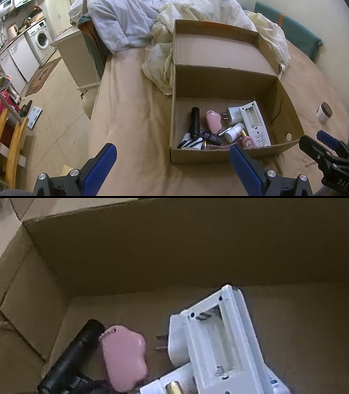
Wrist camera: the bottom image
[request] In the actual world, the black flashlight near column 71, row 359 is how far from the pink case near column 125, row 356 in millimetres? A rough figure will do.
[reply] 47
[request] wondering how long the pink case near column 125, row 356 is
Report lengths in millimetres. A rough figure will do.
[reply] 54
[request] Width of the pink case near column 125, row 356 greater than 67 millimeters? Yes or no?
[reply] no
[request] How far is the black flashlight near column 71, row 359 from where the picture was taken in millimetres? A rough figure will do.
[reply] 307
